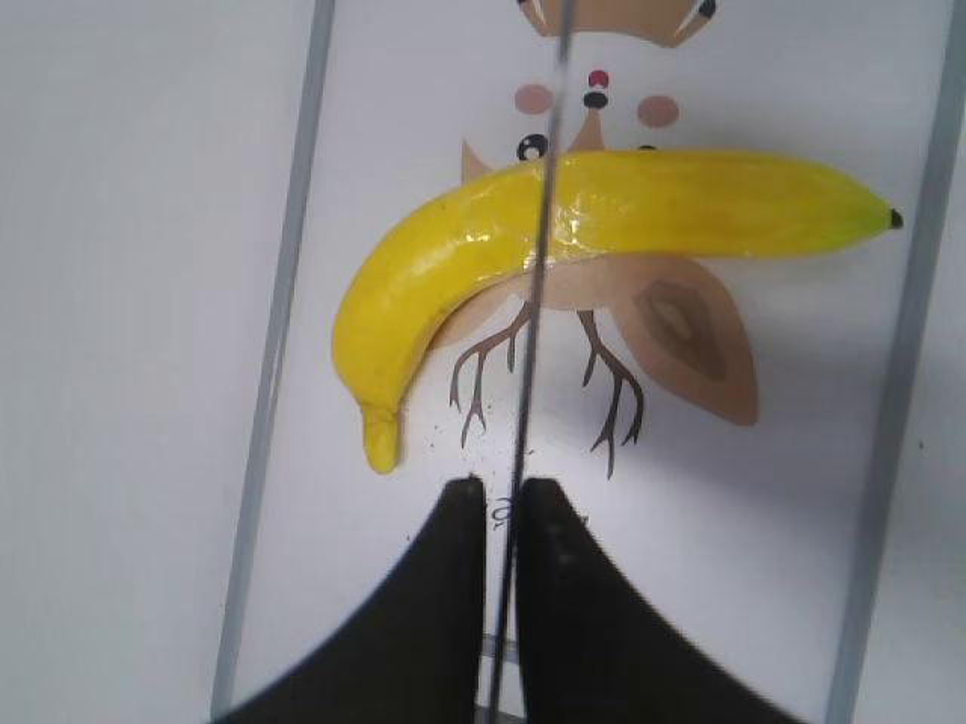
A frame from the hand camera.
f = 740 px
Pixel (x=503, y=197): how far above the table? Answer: 3.3 cm
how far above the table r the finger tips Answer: 14.5 cm
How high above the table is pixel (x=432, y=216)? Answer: 3.3 cm
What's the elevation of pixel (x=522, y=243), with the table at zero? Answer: 3.2 cm
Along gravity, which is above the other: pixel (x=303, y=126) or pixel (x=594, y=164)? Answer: pixel (x=594, y=164)
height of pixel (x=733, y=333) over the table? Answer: 0.0 cm
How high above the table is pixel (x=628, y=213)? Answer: 3.3 cm
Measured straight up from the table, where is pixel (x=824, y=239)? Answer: 2.8 cm
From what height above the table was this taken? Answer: 26.2 cm
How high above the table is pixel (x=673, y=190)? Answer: 3.3 cm
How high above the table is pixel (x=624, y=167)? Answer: 3.3 cm
